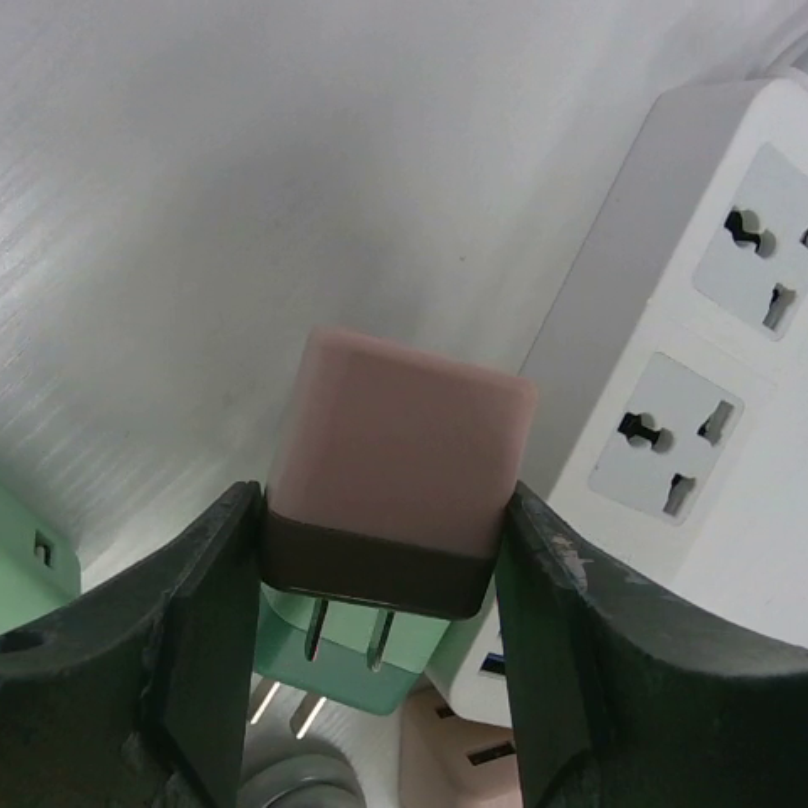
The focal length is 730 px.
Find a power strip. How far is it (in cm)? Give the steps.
Location: (738, 209)
Edge pixels: (580, 254), (788, 365)
Span in the image = sqrt((788 - 580)^2 + (365 - 254)^2) = 236 px
Actual span ≈ 5.6 cm
Depth = focal length * actual span / span in the image = 730 * 5.6 / 236 = 17.3 cm
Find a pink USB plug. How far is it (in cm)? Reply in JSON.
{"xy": [455, 753], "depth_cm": 17.5}
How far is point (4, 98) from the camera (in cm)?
12.6
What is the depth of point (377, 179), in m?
0.154
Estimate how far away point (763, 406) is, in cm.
17.5
